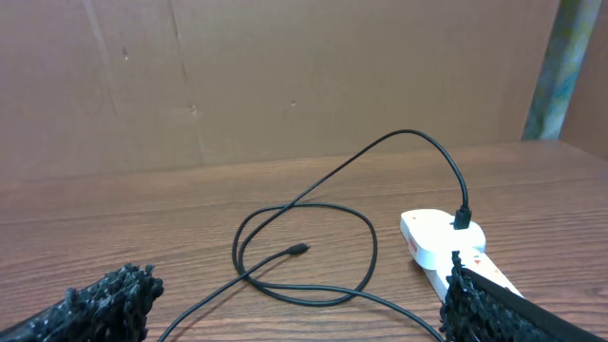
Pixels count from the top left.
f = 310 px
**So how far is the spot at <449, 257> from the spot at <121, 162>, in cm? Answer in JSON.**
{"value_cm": 62.1}

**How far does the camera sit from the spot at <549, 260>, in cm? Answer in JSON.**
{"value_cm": 33.4}

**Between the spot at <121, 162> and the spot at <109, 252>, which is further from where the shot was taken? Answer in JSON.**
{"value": "spot at <121, 162>"}

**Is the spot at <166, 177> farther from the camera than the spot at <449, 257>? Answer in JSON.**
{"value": true}

